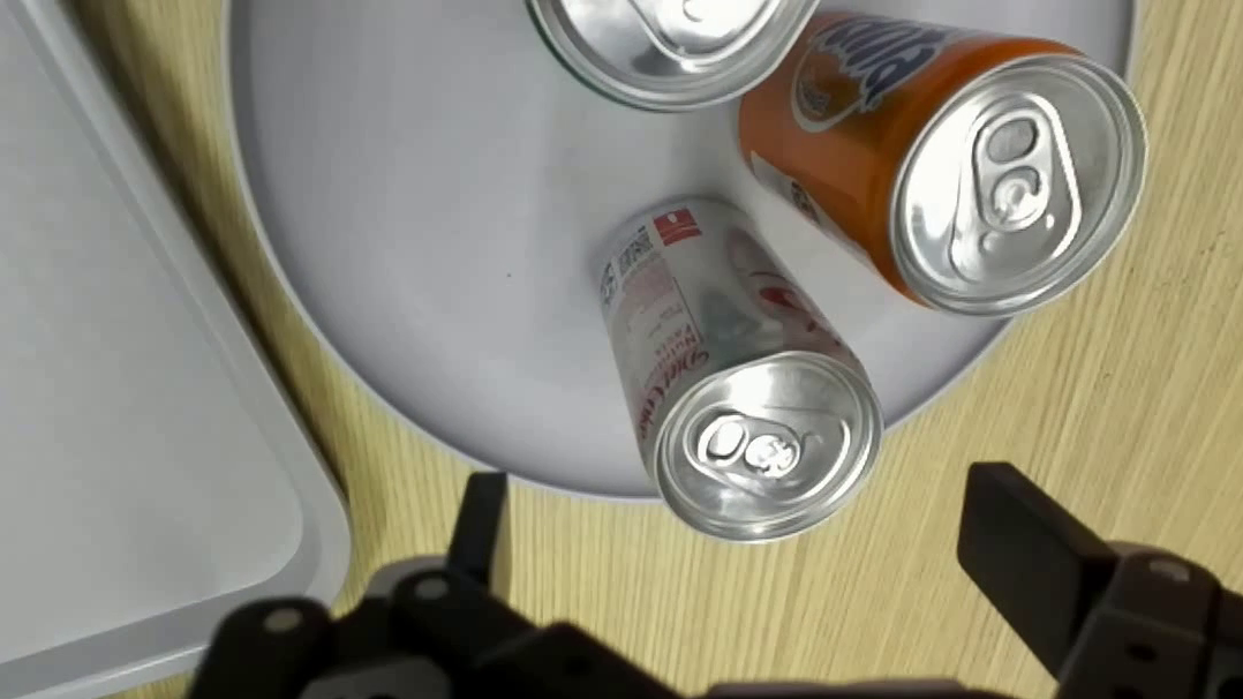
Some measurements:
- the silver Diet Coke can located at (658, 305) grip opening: 5.5 centimeters
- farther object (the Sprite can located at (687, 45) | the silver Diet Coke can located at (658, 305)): the silver Diet Coke can
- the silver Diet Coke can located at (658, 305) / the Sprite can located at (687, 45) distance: 7.6 centimeters
